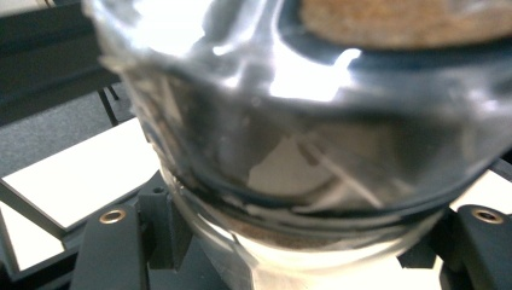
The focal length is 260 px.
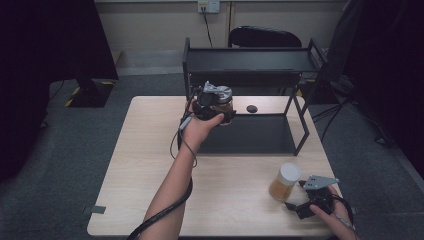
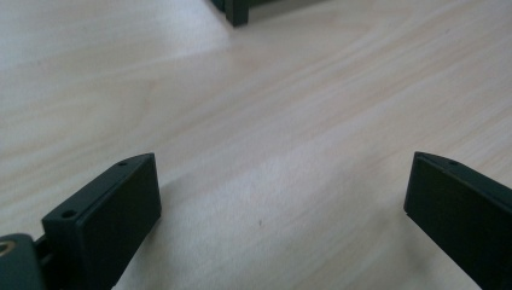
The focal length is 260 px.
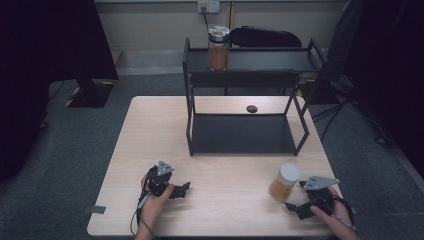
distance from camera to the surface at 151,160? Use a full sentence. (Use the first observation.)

From where the picture was taken, the surface at 151,160 is about 35.9 cm away.

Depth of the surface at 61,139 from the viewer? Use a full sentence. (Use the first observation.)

The estimated depth of the surface at 61,139 from the camera is 115.8 cm.

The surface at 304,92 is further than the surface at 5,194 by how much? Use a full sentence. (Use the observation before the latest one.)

Depth-wise, the surface at 304,92 exceeds the surface at 5,194 by 4.8 cm.

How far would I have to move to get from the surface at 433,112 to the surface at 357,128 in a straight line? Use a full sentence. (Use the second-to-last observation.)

Measured point to point, the surface at 433,112 and the surface at 357,128 are 5.5 cm apart.

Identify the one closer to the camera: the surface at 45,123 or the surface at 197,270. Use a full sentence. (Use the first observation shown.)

Comparing the surface at 45,123 with the surface at 197,270, the nearer to the camera is the surface at 197,270.

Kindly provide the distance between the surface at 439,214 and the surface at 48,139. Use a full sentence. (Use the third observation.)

The surface at 48,139 lies at a distance from the surface at 439,214 of about 15.8 cm.

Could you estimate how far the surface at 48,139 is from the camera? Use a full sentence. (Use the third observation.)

From the lens, the surface at 48,139 is about 11.7 cm away.

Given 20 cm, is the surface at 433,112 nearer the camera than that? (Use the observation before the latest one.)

yep

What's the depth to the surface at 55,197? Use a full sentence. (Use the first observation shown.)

From where the picture was taken, the surface at 55,197 is about 31.2 cm away.

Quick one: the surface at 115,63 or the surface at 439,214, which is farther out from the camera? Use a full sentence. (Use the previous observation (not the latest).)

As for the surface at 439,214 and the surface at 115,63, the farther away is the surface at 115,63.

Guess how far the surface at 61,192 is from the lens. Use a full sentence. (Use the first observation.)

The distance from the camera to the surface at 61,192 is 31.7 cm.

